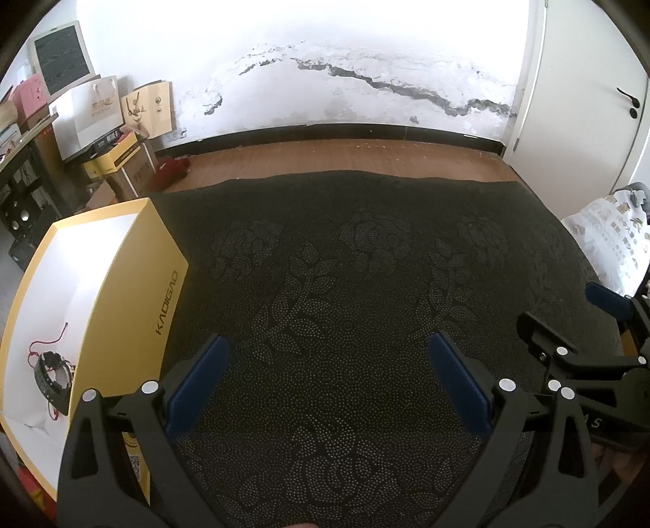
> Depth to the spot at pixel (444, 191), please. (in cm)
Approx. 36.1 centimetres.
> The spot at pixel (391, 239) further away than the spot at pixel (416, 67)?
No.
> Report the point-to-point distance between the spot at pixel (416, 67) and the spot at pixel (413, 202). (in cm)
Approx. 128.8 centimetres.
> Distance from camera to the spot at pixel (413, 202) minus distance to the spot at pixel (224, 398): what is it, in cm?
Approx. 15.6 centimetres.
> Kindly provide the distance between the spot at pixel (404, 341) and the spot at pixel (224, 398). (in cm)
Approx. 17.4 centimetres.
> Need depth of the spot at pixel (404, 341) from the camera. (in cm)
Approx. 21.8 centimetres.
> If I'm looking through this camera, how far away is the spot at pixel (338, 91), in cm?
Approx. 116.8 centimetres.
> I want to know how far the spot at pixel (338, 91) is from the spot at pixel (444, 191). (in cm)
Approx. 118.1 centimetres.
